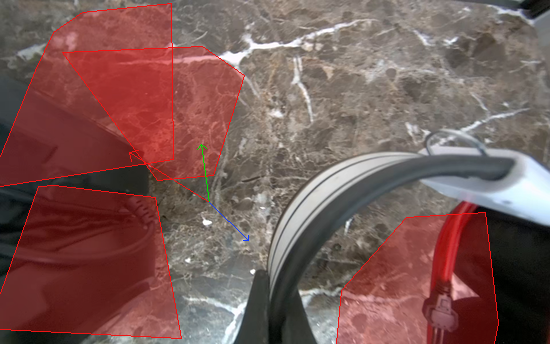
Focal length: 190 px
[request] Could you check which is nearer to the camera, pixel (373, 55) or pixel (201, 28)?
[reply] pixel (201, 28)
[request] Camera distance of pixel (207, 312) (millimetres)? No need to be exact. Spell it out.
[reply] one hundred fifty-seven millimetres
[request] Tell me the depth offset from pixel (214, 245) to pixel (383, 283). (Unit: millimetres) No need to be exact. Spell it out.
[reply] twenty-nine millimetres
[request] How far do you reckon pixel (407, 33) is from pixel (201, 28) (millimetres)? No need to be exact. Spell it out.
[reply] two hundred fifty-four millimetres
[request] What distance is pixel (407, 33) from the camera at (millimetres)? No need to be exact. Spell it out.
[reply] two hundred forty-nine millimetres
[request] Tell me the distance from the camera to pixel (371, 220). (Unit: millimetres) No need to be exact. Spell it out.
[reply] two hundred one millimetres
